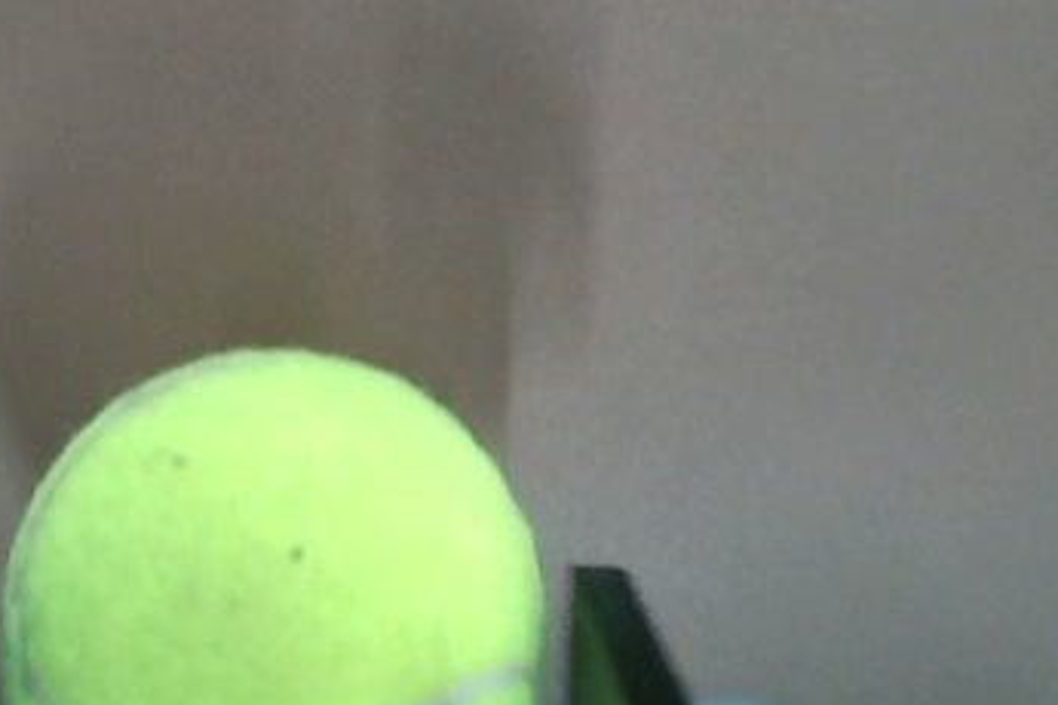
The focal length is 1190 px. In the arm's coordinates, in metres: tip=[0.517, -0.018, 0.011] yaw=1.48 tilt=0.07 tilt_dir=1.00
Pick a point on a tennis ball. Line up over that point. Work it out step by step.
Tennis ball: at (277, 614)
Going straight down, the gripper lands at: (278, 608)
Gap right in the picture ≈ 0.000 m
Gap up in the picture ≈ 0.019 m
Picture right, in the arm's axes = (cos(yaw), sin(yaw)) = (cos(1.48), sin(1.48)) = (0.091, 0.996)
Picture up, in the arm's axes = (-sin(yaw), cos(yaw)) = (-0.996, 0.091)
Move = gap right * picture right + gap up * picture up = 0.000 * (0.091, 0.996) + 0.019 * (-0.996, 0.091) = (-0.019, 0.002) m
Target = tip + move = (0.517, -0.018) + (-0.019, 0.002) = (0.498, -0.016) m
Distance to move = sqrt((-0.019)^2 + 0.002^2) = 0.019 m
Already lined up (within 0.02 m)? 0.019 < 0.02, so yes
